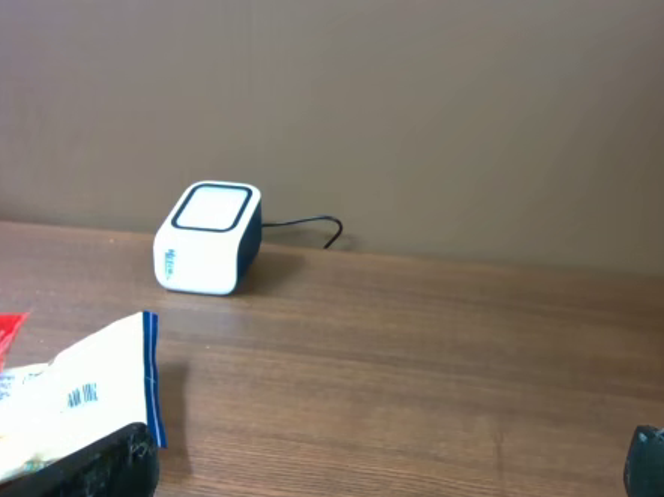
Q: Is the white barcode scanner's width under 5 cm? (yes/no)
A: No.
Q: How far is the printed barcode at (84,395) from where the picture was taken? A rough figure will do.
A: 30 cm.
